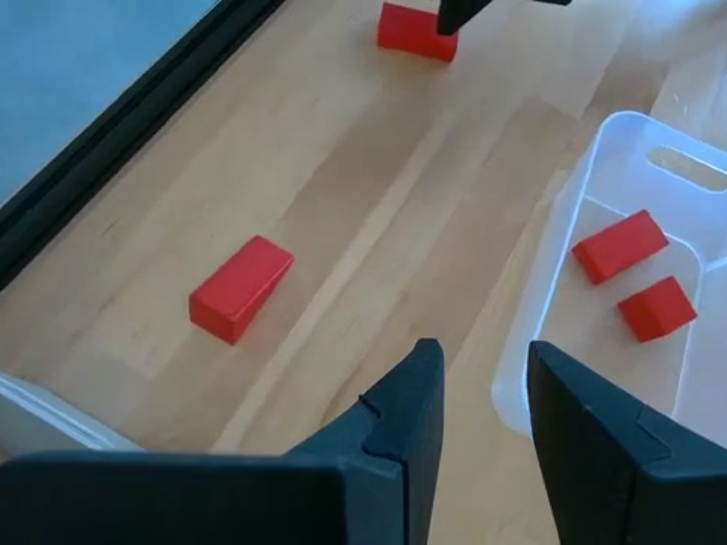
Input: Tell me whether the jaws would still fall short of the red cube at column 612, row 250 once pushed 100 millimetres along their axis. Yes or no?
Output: yes
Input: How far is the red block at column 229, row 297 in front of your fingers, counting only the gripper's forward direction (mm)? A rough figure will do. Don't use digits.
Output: one hundred fifty-six millimetres
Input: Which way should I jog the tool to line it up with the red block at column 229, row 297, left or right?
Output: left
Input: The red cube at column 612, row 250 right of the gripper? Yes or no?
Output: yes
